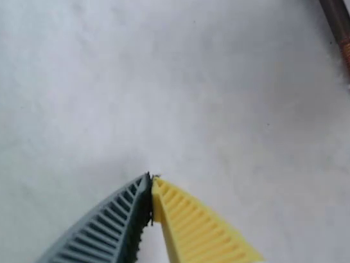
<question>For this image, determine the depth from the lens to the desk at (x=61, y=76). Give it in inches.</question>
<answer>6 inches, roughly.</answer>
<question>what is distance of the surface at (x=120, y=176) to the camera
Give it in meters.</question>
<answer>0.14 meters or so.</answer>
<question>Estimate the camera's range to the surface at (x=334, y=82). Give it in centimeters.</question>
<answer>Roughly 15 centimeters.</answer>
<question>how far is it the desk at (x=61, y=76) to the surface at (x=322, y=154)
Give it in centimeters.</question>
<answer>They're about 14 centimeters apart.</answer>
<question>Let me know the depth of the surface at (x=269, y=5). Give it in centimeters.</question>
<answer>Close to 16 centimeters.</answer>
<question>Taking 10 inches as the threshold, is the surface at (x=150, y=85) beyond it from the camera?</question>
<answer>No.</answer>
